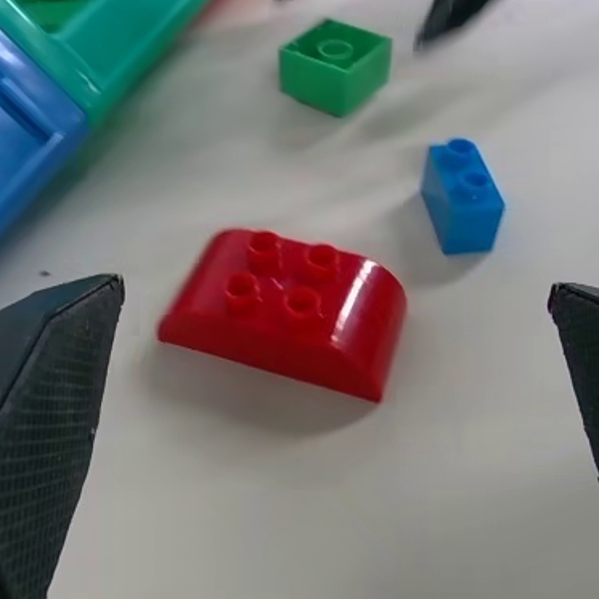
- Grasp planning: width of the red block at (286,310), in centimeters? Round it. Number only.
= 3
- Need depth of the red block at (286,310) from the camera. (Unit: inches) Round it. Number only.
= 6
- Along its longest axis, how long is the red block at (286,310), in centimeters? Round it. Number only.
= 6
